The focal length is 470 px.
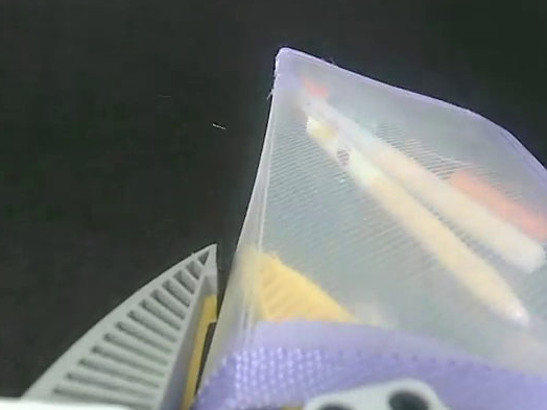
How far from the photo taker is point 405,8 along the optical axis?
0.838 ft

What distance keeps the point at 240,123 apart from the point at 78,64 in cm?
8.8

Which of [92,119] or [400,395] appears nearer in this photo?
[400,395]

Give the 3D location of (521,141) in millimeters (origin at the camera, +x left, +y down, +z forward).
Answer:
(-142, -36, 270)

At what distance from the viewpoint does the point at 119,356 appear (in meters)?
0.091

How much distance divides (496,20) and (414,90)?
6.0 cm

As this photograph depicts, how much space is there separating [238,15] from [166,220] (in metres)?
0.117

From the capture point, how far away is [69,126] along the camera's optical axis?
247mm

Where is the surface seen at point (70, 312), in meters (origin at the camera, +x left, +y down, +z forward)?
(0.110, 0.058, 0.261)

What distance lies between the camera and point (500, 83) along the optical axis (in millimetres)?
265

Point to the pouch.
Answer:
[414,239]

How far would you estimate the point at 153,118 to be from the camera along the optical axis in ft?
0.822

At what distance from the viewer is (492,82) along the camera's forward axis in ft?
0.868

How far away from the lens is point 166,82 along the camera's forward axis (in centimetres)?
24.9

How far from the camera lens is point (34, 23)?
0.239 meters

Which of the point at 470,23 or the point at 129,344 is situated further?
the point at 470,23

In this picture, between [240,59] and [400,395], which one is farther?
[240,59]

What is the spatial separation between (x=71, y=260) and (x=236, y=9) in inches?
6.29
